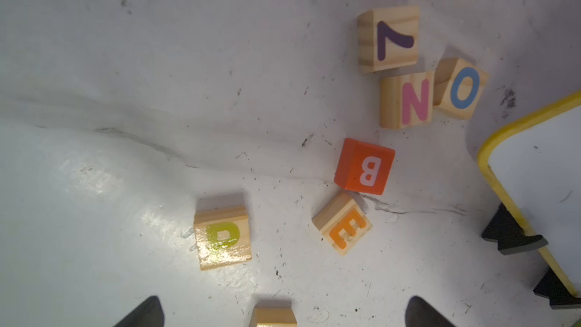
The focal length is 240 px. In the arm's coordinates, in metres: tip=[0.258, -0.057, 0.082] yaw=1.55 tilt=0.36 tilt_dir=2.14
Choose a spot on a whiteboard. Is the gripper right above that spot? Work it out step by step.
Whiteboard: pixel (563, 166)
Where the gripper would land: (256, 228)
Offset right in the picture ≈ 0.196 m
Offset up in the picture ≈ 0.035 m
Picture right, in the arm's axes = (cos(yaw), sin(yaw)) = (cos(1.55), sin(1.55)) = (0.021, 1.000)
Picture up, in the arm's axes = (-sin(yaw), cos(yaw)) = (-1.000, 0.021)
Move = offset right × picture right + offset up × picture up = 0.196 × (0.021, 1.000) + 0.035 × (-1.000, 0.021) = (-0.031, 0.197) m
New position = tip + move = (0.258, -0.057) + (-0.031, 0.197) = (0.227, 0.140) m
Distance to move = √((-0.031)² + 0.197²) = 0.199 m
Lined up (within 0.02 m)? 0.199 ≥ 0.02, so no
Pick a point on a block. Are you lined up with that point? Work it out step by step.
Block: pixel (387, 26)
Where the gripper would land: (256, 228)
Offset right in the picture ≈ 0.072 m
Offset up in the picture ≈ 0.112 m
Picture right, in the arm's axes = (cos(yaw), sin(yaw)) = (cos(1.55), sin(1.55)) = (0.021, 1.000)
Picture up, in the arm's axes = (-sin(yaw), cos(yaw)) = (-1.000, 0.021)
Move = offset right × picture right + offset up × picture up = 0.072 × (0.021, 1.000) + 0.112 × (-1.000, 0.021) = (-0.110, 0.074) m
New position = tip + move = (0.258, -0.057) + (-0.110, 0.074) = (0.148, 0.017) m
Distance to move = √((-0.110)² + 0.074²) = 0.133 m
Lined up (within 0.02 m)? 0.133 ≥ 0.02, so no
